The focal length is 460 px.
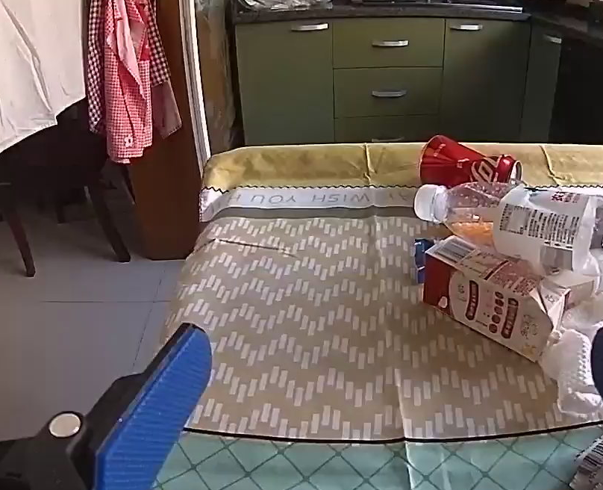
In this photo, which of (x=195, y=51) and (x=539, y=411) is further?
(x=195, y=51)

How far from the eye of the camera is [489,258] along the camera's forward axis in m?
0.331

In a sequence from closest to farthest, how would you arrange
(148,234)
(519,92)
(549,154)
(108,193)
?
1. (549,154)
2. (148,234)
3. (519,92)
4. (108,193)

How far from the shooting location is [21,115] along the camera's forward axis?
34.25 inches

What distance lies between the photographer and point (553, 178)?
526 mm

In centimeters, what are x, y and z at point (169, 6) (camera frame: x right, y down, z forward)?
(-41.3, -66.2, 116.1)

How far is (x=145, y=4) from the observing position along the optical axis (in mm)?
1136

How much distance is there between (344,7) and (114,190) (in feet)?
4.291

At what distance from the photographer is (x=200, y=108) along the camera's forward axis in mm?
1316

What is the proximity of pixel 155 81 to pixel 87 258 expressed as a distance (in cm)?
82.1

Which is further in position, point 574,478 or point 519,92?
point 519,92

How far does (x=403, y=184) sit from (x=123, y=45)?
3.247ft

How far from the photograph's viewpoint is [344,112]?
6.242 ft

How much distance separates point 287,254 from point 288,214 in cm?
7.5

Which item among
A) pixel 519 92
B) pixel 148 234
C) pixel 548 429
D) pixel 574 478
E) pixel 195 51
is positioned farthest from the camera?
pixel 519 92

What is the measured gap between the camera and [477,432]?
0.268 meters

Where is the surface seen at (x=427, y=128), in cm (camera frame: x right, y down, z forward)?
(55.0, -51.4, 193.5)

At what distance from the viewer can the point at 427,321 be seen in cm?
35.9

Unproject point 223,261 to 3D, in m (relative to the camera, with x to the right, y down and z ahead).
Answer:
(-0.077, 0.017, 0.450)

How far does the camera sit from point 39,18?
87.7 cm

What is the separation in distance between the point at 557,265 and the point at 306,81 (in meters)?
1.685

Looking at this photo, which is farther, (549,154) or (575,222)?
(549,154)

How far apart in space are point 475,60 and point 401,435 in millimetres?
1835
